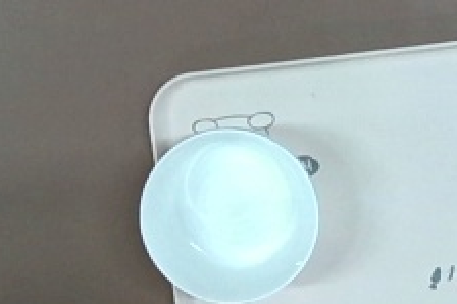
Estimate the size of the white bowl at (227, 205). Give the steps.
True span ~ 11.9 cm
Edges: (141, 216), (317, 216)
Span in the image = 317 - 141 = 176 px
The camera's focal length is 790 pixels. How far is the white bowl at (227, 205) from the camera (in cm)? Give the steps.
Distance = focal length * true span / span in the image = 790 * 11.9 / 176 = 53.4 cm
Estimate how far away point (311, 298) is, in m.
0.589
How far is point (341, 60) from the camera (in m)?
0.567
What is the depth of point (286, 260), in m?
0.547
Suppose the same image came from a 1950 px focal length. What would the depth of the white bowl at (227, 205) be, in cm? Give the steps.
Distance = focal length * true span / span in the image = 1950 * 11.9 / 176 = 131.8 cm
